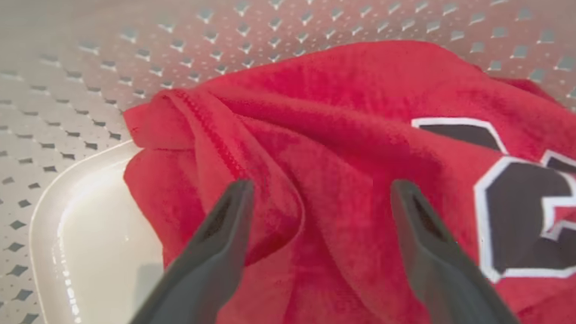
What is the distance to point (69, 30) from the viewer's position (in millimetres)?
117

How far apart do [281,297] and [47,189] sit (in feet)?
0.442

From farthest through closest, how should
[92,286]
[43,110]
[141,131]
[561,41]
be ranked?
1. [92,286]
2. [141,131]
3. [43,110]
4. [561,41]

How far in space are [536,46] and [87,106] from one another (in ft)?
0.601

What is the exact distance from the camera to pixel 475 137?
0.127m

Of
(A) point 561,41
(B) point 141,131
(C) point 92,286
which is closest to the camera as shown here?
(A) point 561,41

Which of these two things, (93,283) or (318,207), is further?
(93,283)

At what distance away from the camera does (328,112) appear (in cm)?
13.4

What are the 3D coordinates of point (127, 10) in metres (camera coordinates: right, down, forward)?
(-0.048, -0.046, 0.117)

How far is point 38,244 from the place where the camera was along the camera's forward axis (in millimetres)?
205

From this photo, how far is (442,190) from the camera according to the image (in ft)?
0.349

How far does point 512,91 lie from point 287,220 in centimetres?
9.8

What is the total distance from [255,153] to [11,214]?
0.126 meters

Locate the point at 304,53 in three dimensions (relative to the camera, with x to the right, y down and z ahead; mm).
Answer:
(8, -48, 163)

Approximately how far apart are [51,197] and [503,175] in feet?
0.697

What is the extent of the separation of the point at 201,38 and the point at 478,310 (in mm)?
126

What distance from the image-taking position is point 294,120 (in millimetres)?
140

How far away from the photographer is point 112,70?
144 millimetres

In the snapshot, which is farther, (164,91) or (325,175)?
(164,91)

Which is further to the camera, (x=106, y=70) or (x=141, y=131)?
(x=141, y=131)

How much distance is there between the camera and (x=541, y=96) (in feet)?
0.468

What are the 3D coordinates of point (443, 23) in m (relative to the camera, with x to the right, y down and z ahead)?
(0.066, -0.059, 0.150)

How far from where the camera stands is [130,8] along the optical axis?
0.117 metres
